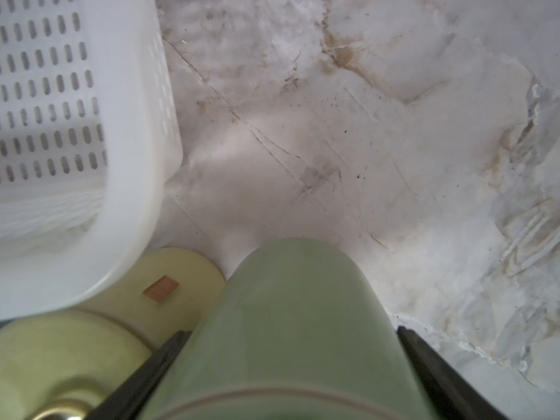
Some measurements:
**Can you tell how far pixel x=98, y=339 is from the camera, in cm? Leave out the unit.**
8.6

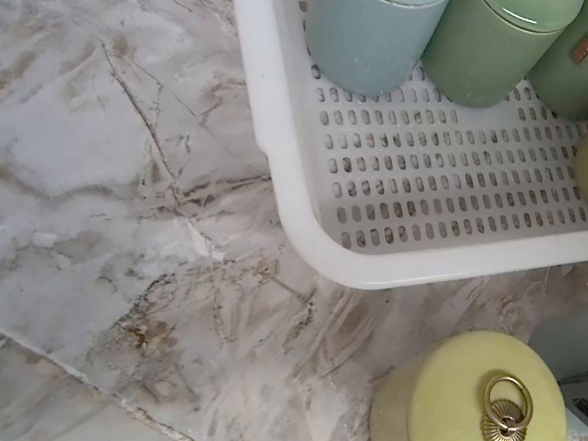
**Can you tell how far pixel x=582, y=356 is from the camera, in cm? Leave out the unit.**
23.7

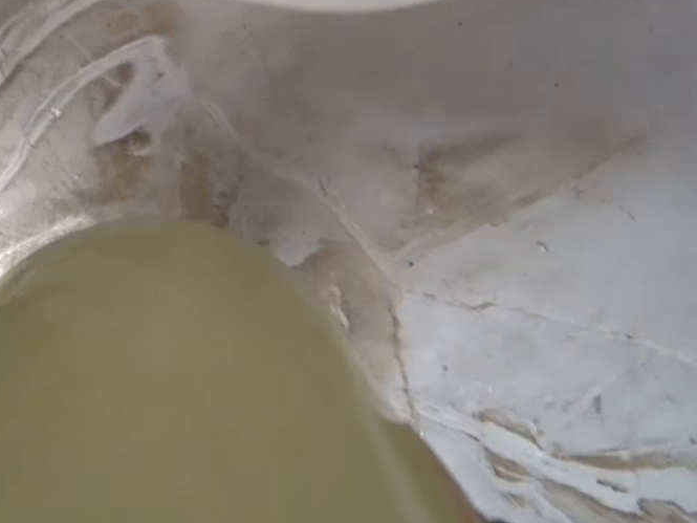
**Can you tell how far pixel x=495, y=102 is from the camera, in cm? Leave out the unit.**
18.8

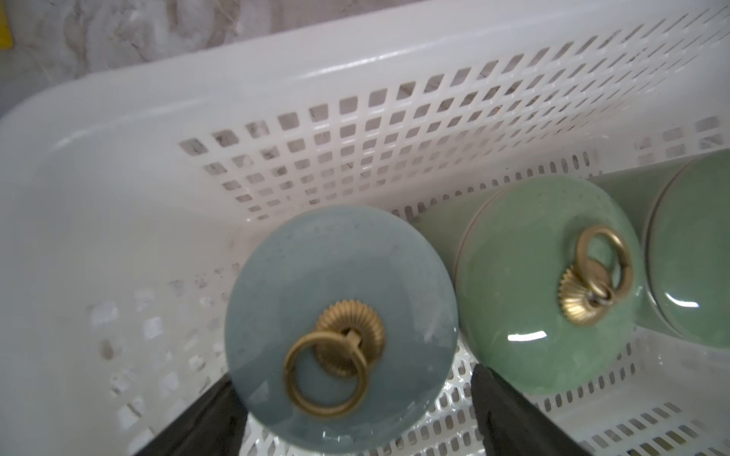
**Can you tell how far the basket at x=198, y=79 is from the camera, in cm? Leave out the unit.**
6.6

